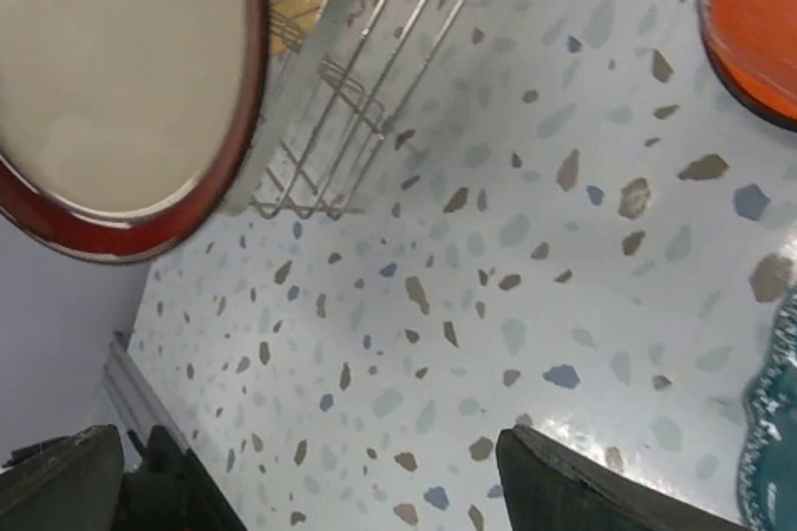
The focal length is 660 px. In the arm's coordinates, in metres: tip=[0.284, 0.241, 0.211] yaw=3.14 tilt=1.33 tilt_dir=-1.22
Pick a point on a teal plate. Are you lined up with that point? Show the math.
Teal plate: pixel (789, 456)
Where the gripper would land if lowered vertically: (709, 480)
Gap right in the image ~ 0.036 m
Gap up in the image ~ 0.004 m
Image right, in the arm's axes = (cos(yaw), sin(yaw)) = (cos(3.14), sin(3.14)) = (-1.000, 0.002)
Image up, in the arm's axes = (-sin(yaw), cos(yaw)) = (-0.002, -1.000)
Move = gap right * image right + gap up * image up = 0.036 * (-1.000, 0.002) + 0.004 * (-0.002, -1.000) = (-0.036, -0.004) m
New position = tip + move = (0.284, 0.241) + (-0.036, -0.004) = (0.248, 0.237) m
Distance to move = sqrt((-0.036)**2 + (-0.004)**2) = 0.036 m
Lined up (within 0.02 m)? 0.036 >= 0.02, so no
